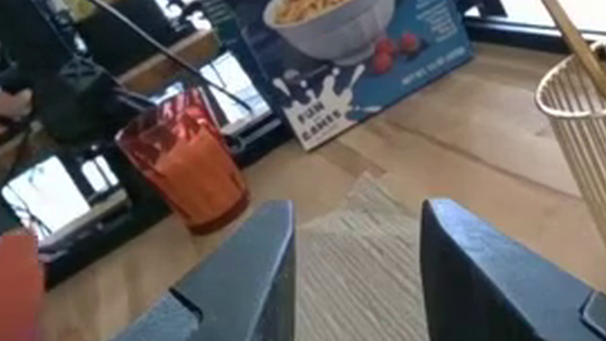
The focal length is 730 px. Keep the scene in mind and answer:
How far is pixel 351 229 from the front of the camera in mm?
594

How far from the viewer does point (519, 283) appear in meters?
0.078

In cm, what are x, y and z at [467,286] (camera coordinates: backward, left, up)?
(-8.6, -1.9, -1.3)

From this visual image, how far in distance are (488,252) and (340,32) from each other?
2.230 feet

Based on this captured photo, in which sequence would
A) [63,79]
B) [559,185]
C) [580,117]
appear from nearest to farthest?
1. [580,117]
2. [559,185]
3. [63,79]

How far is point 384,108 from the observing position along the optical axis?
786 millimetres

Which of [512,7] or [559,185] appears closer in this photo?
[559,185]

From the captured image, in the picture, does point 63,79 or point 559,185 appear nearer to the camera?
point 559,185

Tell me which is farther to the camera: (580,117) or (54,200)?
(54,200)

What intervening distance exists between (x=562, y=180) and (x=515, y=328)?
1.552 ft

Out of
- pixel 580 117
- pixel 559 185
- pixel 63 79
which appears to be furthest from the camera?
pixel 63 79

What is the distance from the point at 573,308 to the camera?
0.072 m

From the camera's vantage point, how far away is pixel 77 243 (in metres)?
0.795

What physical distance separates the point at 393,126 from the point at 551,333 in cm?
67.8

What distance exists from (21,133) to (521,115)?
49.7 cm

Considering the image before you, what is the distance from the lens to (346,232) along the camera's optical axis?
0.592m

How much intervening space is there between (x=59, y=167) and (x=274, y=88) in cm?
25.0

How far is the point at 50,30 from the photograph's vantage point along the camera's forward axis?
0.691 m

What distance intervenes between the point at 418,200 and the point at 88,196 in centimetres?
39.8

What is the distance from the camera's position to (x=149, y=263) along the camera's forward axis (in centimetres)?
71.4

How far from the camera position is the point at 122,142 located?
0.738 metres

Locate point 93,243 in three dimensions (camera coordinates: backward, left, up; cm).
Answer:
(-79.6, 22.8, -7.8)

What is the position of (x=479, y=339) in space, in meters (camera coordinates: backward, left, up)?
(-0.083, -0.020, -0.019)
